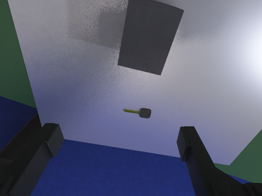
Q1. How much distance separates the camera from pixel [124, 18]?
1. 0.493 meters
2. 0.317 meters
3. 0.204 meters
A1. 3.

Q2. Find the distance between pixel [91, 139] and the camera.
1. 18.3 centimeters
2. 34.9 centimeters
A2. 2.

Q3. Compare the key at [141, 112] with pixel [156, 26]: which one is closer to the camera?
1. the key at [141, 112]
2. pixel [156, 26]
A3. 2.

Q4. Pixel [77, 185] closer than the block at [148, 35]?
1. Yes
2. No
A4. 2.

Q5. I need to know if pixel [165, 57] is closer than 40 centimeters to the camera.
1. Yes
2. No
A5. 1.

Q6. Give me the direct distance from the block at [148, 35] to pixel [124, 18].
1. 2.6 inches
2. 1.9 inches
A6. 1.

